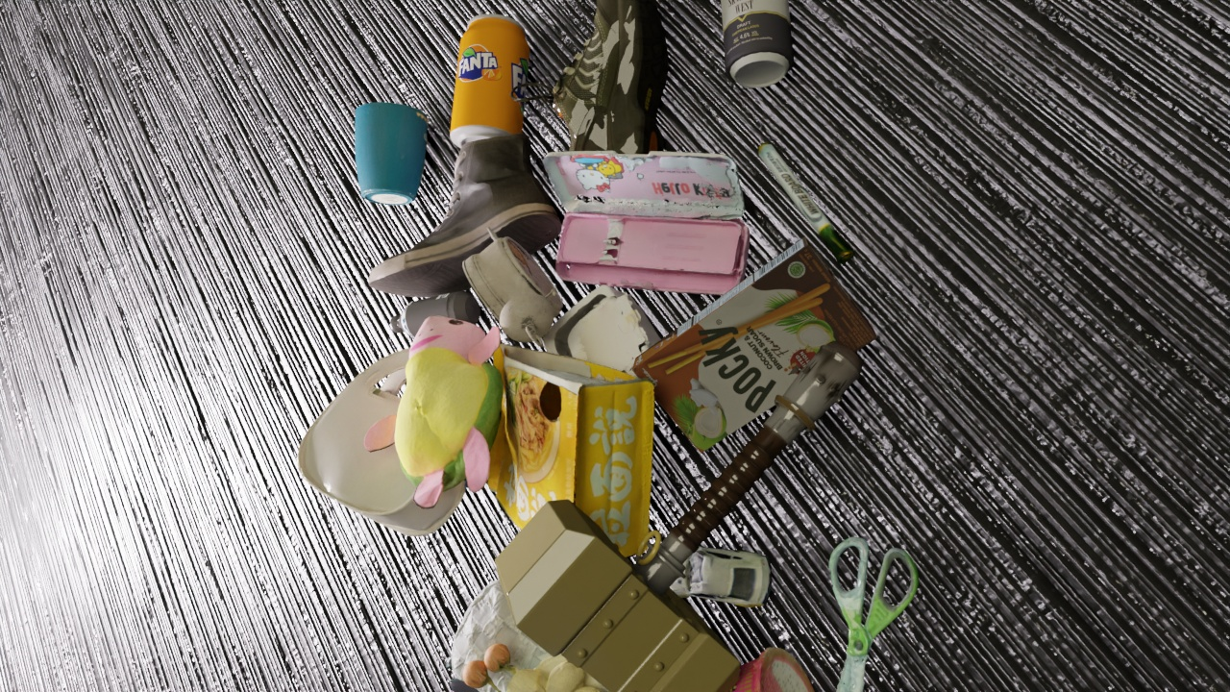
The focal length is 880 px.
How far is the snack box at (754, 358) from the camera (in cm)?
77.4
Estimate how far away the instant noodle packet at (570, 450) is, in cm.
83.1
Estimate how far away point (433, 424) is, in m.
0.809
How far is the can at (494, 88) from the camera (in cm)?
99.1
